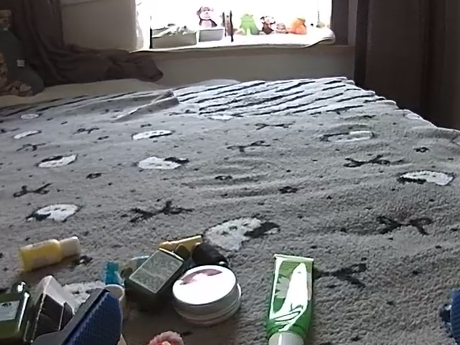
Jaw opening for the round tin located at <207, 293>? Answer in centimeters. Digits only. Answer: 6.7
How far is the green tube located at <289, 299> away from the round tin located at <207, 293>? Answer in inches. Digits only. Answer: 3.1
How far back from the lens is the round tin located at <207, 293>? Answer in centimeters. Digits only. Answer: 36.9
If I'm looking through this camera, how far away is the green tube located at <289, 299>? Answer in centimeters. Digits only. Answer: 37.6
